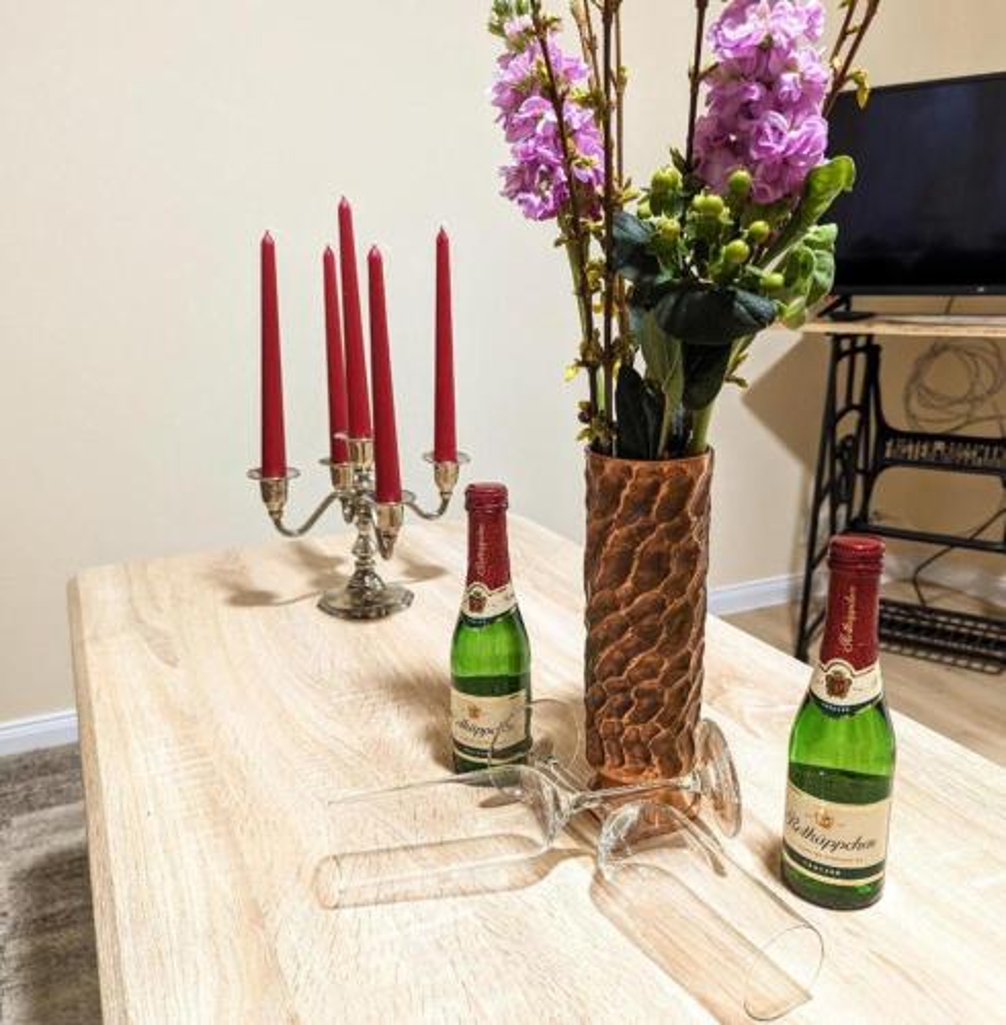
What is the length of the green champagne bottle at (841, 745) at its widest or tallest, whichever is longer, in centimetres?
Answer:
20.2
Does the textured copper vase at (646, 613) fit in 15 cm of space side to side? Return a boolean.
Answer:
True
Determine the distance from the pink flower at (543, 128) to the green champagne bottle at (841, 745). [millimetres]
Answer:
381
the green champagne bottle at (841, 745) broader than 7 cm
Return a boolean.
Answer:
False
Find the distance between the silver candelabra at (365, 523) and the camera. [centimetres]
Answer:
127.7
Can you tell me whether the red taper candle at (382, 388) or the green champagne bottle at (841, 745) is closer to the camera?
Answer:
green champagne bottle
